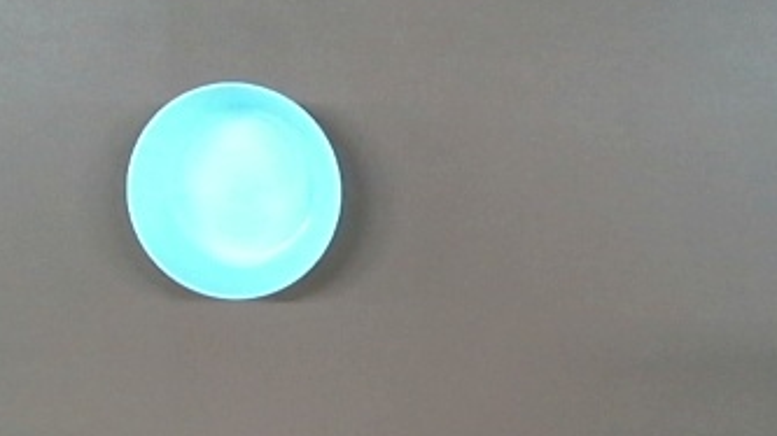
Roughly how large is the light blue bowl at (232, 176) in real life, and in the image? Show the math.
Actual span ≈ 12.1 cm
Opposite edges: (233, 82), (233, 297)
Apparent span = 297 − 82 = 215 px
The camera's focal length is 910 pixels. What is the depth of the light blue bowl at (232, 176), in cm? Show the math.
Distance = focal length × actual span / apparent span = 910 × 12.1 / 215 = 51.2 cm
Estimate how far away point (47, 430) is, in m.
0.576
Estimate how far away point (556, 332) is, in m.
0.553
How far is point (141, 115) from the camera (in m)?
0.537
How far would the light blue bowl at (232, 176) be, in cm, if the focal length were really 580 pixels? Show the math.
Distance = focal length × actual span / apparent span = 580 × 12.1 / 215 = 32.6 cm
